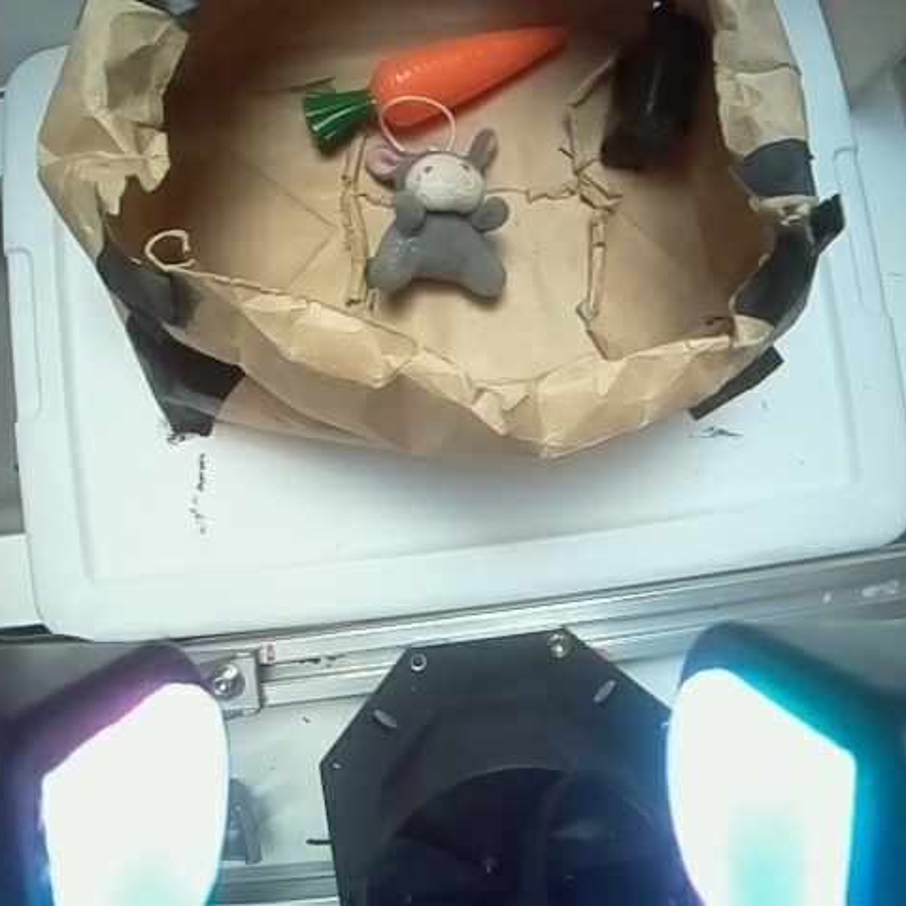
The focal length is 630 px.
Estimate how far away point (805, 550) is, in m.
0.273
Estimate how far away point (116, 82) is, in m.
0.192
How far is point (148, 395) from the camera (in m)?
0.288
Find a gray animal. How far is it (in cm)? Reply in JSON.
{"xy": [433, 240], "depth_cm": 26.7}
